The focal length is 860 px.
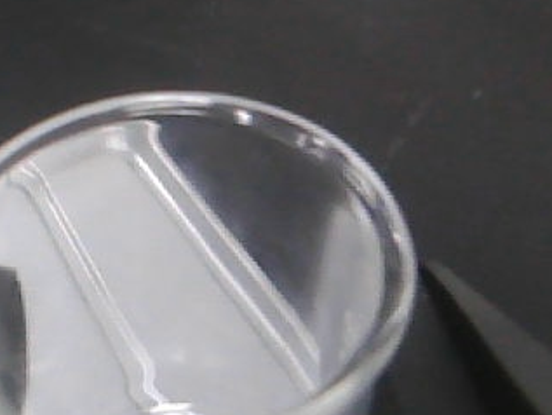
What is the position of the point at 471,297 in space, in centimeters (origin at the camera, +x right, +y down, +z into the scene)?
(2.2, 1.0, 10.5)

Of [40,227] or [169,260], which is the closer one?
[40,227]

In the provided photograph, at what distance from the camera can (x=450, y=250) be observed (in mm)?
308

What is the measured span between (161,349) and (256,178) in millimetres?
118

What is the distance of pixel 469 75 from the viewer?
15.18 inches

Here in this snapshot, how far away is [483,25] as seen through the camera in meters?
0.417

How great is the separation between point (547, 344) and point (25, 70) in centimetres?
22.3

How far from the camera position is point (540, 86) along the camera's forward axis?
1.266 feet

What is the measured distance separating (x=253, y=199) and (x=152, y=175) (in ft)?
0.050

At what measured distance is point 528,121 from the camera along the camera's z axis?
1.202 feet

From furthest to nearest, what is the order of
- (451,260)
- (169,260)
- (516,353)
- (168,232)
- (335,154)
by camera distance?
1. (451,260)
2. (169,260)
3. (168,232)
4. (335,154)
5. (516,353)

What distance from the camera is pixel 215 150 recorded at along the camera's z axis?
4.94 inches

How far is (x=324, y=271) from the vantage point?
0.118m

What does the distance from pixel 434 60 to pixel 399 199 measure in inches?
3.84

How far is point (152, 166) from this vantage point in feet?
0.415

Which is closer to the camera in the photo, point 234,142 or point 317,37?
point 234,142

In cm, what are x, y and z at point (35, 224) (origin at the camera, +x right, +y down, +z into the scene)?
(-3.3, 0.2, 11.8)

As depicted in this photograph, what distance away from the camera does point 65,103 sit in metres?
0.341

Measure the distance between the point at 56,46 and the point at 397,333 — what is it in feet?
1.001

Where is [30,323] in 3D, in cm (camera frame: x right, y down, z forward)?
(-3.4, 1.6, 12.1)

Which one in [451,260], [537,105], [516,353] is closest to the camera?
[516,353]

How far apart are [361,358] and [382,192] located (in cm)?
2.7
